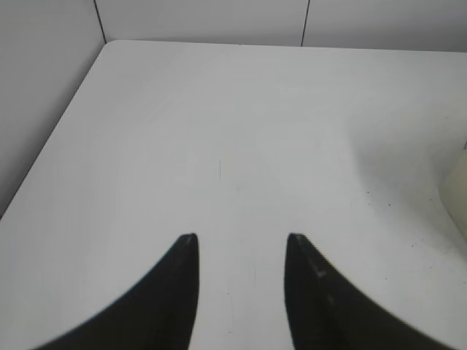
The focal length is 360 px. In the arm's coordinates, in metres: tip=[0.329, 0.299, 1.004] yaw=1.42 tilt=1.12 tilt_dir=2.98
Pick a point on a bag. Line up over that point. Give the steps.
Bag: at (460, 189)
Going straight down, the gripper lands: below the picture
Offset right in the picture ≈ 0.253 m
Offset up in the picture ≈ 0.198 m
Picture right, in the arm's axes = (cos(yaw), sin(yaw)) = (cos(1.42), sin(1.42)) = (0.150, 0.989)
Picture up, in the arm's axes = (-sin(yaw), cos(yaw)) = (-0.989, 0.150)
Move = offset right × picture right + offset up × picture up = 0.253 × (0.150, 0.989) + 0.198 × (-0.989, 0.150) = (-0.158, 0.280) m
Target = tip + move = (0.329, 0.299) + (-0.158, 0.280) = (0.171, 0.579) m
Length of the move = √((-0.158)² + 0.280²) = 0.322 m
Already lined up (within 0.02 m)? 0.322 ≥ 0.02, so no
